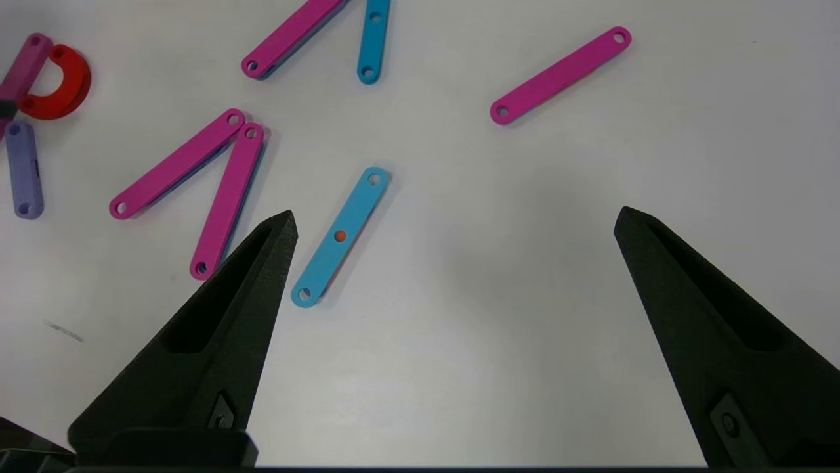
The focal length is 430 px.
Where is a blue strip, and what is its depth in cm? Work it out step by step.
Pixel: (365, 194)
Opposite edges: (299, 306), (381, 169)
Span in pixels = √((381 − 299)² + (306 − 169)²) = 160 px
Physical span ≈ 11.9 cm
Distance from the camera = focal length × physical span / span in pixels = 430 × 11.9 / 160 = 32.0 cm
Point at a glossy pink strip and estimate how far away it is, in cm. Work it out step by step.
Pixel: (197, 150)
Opposite edges: (113, 216), (243, 114)
Span in pixels = √((243 − 113)² + (216 − 114)²) = 165 px
Physical span ≈ 13.0 cm
Distance from the camera = focal length × physical span / span in pixels = 430 × 13.0 / 165 = 33.9 cm
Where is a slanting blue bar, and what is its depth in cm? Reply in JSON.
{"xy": [375, 30], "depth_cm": 35.1}
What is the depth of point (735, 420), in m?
0.076
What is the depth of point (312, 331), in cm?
32.1
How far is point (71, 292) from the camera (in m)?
0.337
